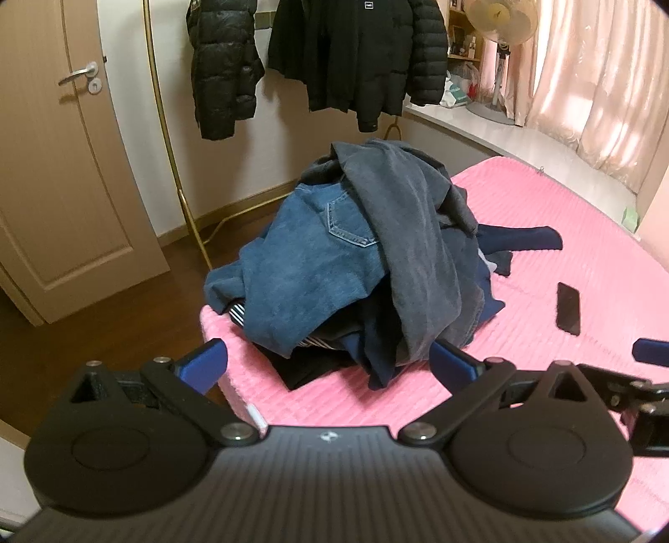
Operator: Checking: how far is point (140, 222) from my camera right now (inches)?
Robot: 37.8in.
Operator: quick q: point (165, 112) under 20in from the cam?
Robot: No.
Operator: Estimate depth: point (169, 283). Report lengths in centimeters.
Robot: 122.1cm.
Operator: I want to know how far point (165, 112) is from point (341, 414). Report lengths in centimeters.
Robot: 114.1cm.
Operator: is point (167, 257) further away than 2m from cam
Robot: No.
